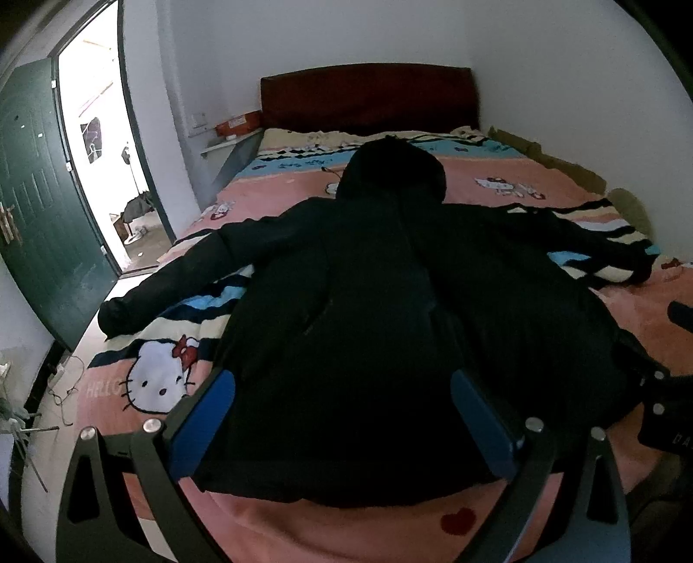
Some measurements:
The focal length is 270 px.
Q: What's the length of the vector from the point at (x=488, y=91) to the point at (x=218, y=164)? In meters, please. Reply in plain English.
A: The vector from the point at (x=488, y=91) to the point at (x=218, y=164) has a length of 1.784 metres.
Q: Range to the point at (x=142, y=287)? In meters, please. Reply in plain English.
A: The estimated depth of the point at (x=142, y=287) from the camera is 0.409 metres.
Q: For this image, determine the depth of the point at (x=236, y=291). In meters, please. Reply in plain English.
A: The point at (x=236, y=291) sits 0.410 metres from the camera.
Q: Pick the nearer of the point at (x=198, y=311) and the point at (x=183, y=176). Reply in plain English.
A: Of the point at (x=198, y=311) and the point at (x=183, y=176), the lower depth value goes to the point at (x=198, y=311).
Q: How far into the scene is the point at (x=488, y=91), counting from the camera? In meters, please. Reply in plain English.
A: In camera coordinates, the point at (x=488, y=91) has a depth of 1.172 metres.
